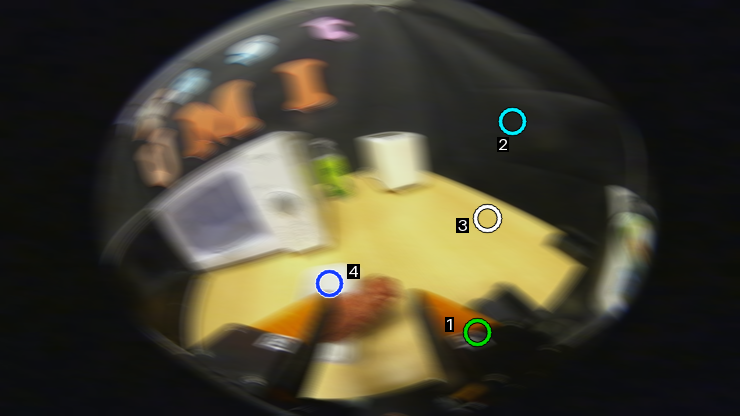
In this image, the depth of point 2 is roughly 45 centimetres.
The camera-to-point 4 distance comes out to 24 centimetres.
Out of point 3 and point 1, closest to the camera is point 1.
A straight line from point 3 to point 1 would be 32 centimetres long.
